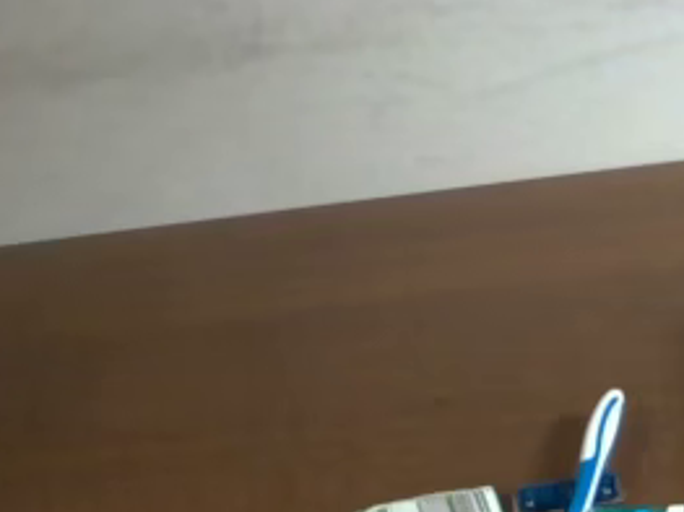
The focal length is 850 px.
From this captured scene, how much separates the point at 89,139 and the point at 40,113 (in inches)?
1.48

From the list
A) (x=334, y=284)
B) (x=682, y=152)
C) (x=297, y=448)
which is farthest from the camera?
(x=682, y=152)

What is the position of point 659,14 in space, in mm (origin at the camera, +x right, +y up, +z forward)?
(211, 161, 549)

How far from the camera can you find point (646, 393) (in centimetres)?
37.6

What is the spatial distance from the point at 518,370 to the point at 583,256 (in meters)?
0.12

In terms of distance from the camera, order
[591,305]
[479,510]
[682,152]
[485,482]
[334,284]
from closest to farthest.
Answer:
[479,510], [485,482], [591,305], [334,284], [682,152]

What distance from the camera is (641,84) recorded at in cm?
57.1

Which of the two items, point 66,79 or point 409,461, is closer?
point 409,461

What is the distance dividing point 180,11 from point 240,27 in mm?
41

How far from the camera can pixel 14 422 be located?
0.47 m

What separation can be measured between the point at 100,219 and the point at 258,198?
4.93 inches

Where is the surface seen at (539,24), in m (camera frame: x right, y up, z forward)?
(0.133, 0.155, 0.563)

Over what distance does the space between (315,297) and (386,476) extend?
17.5 centimetres

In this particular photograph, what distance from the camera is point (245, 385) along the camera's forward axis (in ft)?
1.47

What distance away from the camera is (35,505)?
39.8 centimetres

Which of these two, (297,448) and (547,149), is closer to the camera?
(297,448)

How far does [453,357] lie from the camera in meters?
0.43

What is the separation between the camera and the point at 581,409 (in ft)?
1.23

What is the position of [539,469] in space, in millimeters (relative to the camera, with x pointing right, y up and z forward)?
(84, -91, 348)

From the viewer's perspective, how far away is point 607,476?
31.5 cm

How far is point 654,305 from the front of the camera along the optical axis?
0.44 metres

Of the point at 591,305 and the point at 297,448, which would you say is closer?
the point at 297,448

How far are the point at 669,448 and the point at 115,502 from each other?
0.25m
